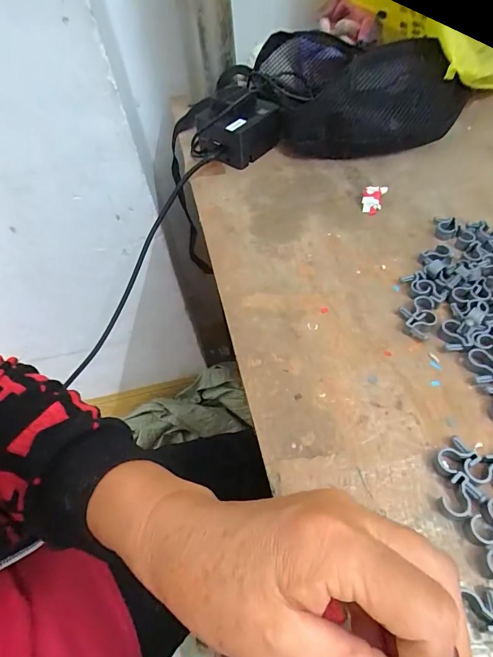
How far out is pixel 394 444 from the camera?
0.831ft

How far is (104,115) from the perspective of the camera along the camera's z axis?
0.461 metres

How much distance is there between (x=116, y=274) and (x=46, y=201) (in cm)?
16.3

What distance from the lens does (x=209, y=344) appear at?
1119 millimetres

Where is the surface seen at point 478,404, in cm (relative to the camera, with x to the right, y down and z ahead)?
(15.8, 5.2, 26.4)

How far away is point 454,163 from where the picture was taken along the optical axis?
43.4 cm

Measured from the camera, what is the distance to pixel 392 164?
1.423ft

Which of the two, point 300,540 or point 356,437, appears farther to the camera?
point 356,437

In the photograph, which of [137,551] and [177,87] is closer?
[137,551]

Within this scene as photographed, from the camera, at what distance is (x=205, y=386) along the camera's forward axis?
916 mm

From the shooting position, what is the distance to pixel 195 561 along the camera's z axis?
0.148 meters

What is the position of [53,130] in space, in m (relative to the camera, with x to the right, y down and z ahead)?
(-0.235, -0.241, 0.472)

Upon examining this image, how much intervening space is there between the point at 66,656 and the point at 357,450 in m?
0.207

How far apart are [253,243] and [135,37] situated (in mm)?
404

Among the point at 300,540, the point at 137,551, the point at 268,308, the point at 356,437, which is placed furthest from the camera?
the point at 268,308

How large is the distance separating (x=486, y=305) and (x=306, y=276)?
0.144 m

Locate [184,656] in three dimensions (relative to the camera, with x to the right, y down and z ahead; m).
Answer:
(-0.062, 0.329, 0.389)

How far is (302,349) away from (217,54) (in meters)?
0.427

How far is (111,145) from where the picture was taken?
0.494 m

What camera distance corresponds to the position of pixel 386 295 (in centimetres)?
32.7

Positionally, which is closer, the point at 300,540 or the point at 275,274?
the point at 300,540

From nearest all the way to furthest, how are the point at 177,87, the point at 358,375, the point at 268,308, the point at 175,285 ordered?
the point at 358,375, the point at 268,308, the point at 177,87, the point at 175,285

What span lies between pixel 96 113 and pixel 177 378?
2.124 ft
